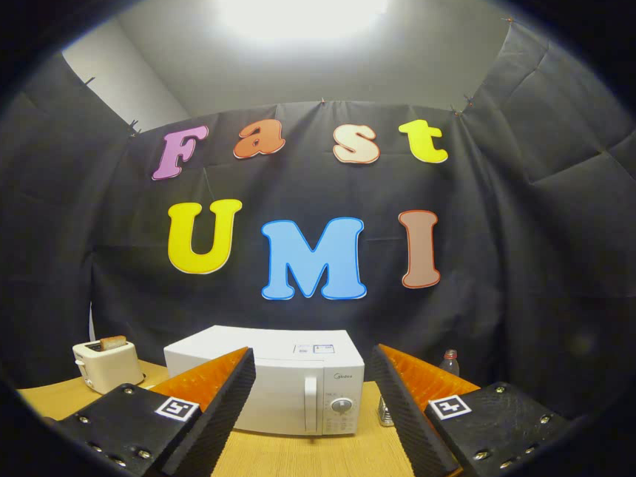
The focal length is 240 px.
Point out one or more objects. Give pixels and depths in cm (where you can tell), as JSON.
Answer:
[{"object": "clear bottle", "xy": [449, 362]}, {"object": "wooden table", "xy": [296, 466]}, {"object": "round control dial", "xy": [342, 405], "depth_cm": 33.9}, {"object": "white microwave", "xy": [273, 381], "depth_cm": 34.7}, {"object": "cream toaster", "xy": [108, 364]}, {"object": "vertical white handle", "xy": [310, 402], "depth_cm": 34.0}]

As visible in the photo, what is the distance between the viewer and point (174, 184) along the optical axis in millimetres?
876

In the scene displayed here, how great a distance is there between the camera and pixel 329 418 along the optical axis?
33.7 cm

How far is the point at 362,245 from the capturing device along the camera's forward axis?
78.2 centimetres

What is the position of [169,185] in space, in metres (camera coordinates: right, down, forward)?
(-0.628, -0.268, 0.874)

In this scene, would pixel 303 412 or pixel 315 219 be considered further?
pixel 315 219

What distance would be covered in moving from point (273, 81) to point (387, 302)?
87.01 inches

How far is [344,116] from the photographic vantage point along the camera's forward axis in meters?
0.909

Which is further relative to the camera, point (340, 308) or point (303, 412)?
point (340, 308)

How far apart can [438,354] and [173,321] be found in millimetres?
963

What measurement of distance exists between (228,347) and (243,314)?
34.5cm

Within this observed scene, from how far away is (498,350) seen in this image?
58.6 centimetres

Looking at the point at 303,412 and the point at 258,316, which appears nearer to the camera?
the point at 303,412

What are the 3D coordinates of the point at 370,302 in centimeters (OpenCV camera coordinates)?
(16.9, 23.3, 74.3)

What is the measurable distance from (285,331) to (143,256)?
678 millimetres

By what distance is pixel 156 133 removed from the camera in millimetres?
953

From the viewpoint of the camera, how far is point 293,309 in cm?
75.4

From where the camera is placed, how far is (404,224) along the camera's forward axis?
0.783 meters
